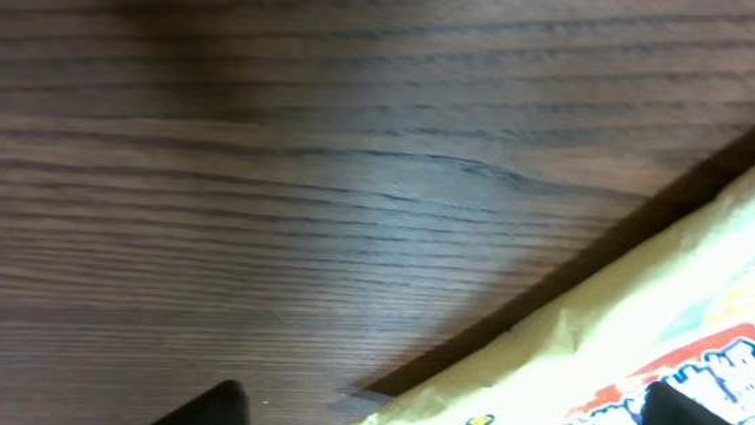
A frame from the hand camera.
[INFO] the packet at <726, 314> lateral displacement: 8.9 cm right.
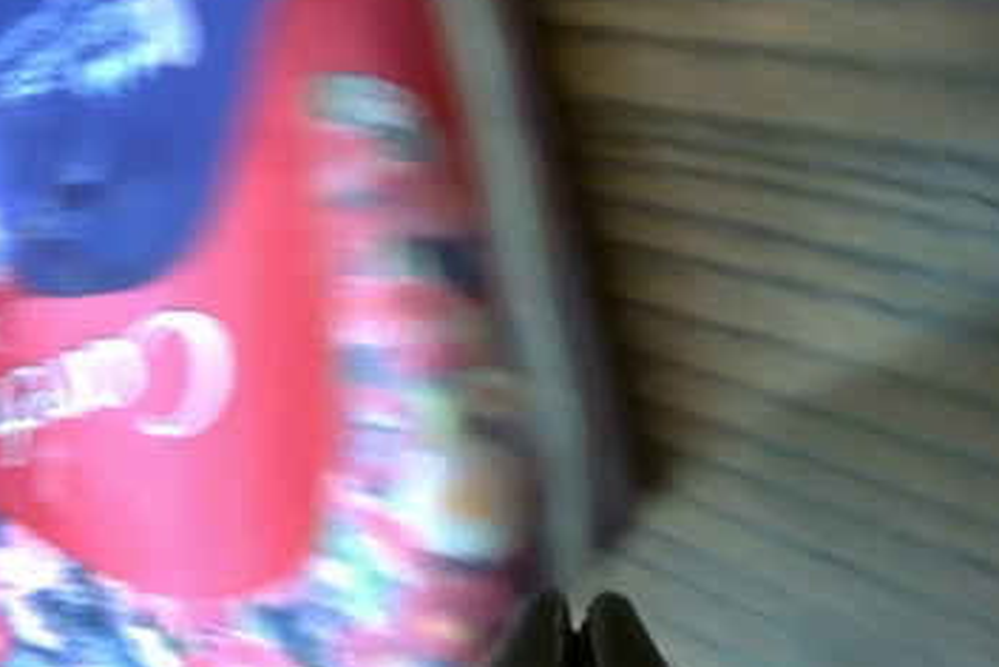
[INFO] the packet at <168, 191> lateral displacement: 4.8 cm left.
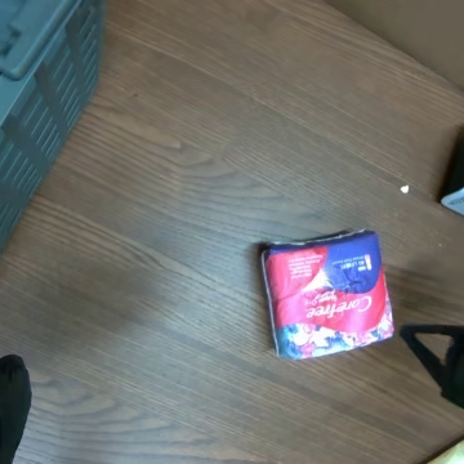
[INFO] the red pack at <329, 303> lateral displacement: 9.0 cm right.
